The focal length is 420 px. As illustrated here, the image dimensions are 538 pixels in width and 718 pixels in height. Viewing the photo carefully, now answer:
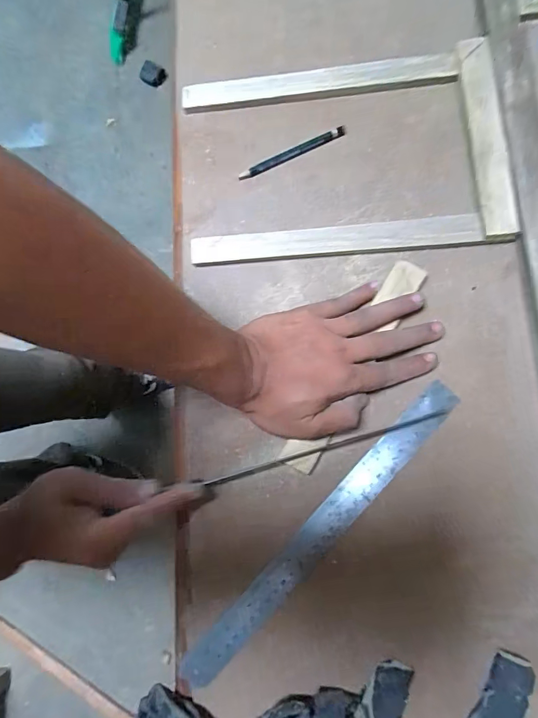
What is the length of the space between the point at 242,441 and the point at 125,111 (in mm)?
1367

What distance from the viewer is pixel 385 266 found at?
0.384 meters

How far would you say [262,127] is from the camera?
0.420 meters

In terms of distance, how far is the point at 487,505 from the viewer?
338mm

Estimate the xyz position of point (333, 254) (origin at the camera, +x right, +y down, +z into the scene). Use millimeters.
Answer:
(60, -98, 389)

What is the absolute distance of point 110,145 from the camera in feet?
4.305

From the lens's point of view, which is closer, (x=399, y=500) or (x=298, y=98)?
(x=399, y=500)

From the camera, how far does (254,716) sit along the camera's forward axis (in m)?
0.335

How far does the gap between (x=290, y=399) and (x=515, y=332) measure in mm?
208

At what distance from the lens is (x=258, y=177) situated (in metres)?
0.409

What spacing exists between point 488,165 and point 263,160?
0.208m

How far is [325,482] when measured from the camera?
360 millimetres

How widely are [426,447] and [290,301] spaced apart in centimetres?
17.6

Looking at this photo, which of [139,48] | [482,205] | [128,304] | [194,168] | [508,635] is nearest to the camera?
[128,304]

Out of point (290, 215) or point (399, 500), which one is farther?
point (290, 215)

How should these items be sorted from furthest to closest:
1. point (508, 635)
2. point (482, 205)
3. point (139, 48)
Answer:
point (139, 48) > point (482, 205) > point (508, 635)

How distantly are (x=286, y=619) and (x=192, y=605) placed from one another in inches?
3.13

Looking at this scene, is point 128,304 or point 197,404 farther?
point 197,404

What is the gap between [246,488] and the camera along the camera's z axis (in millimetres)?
365

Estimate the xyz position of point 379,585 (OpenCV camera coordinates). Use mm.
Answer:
(91, 187, 343)

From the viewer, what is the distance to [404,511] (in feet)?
1.147

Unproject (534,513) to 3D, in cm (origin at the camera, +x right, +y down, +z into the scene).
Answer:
(21.0, 12.2, 32.8)

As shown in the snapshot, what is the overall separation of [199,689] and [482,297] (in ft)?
1.355
